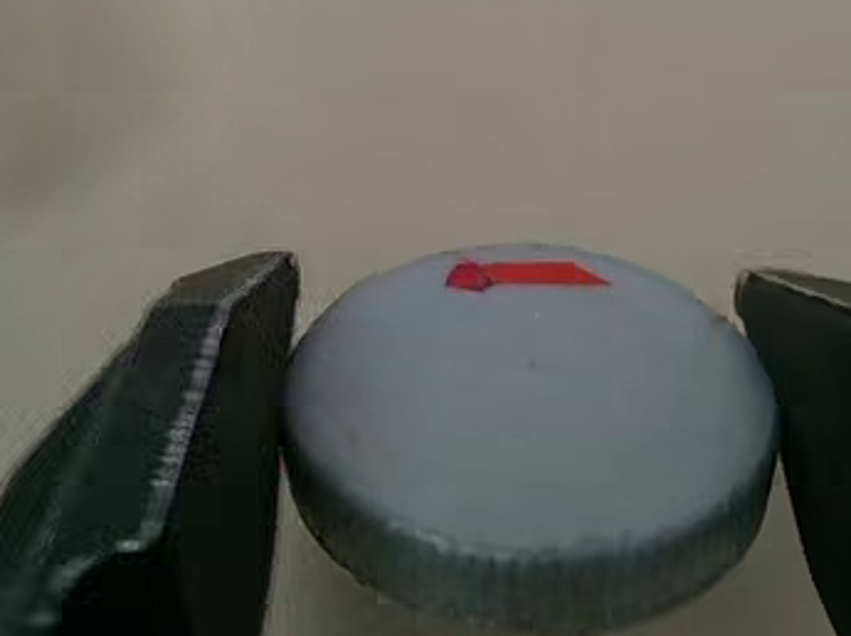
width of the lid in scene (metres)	0.042
